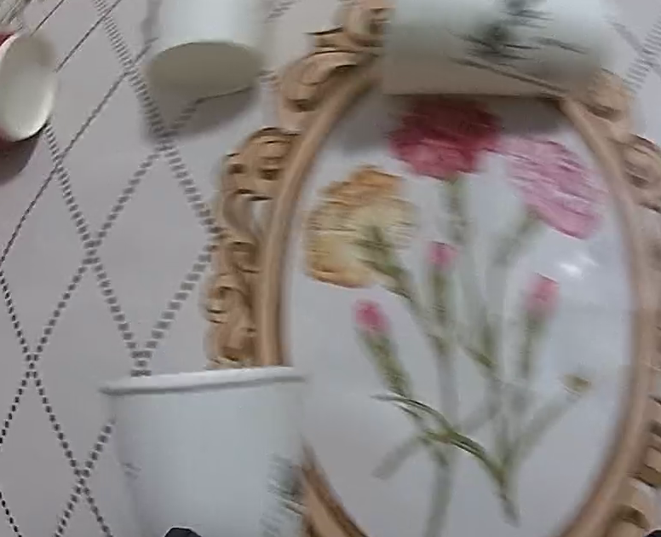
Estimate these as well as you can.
estimated 3D distance, the oval flower motif at (468, 335) to the surface at (581, 30) = 133mm
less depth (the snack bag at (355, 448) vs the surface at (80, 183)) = no snack bag visible
dist the surface at (511, 528) to the white printed cup at (216, 7) = 248mm
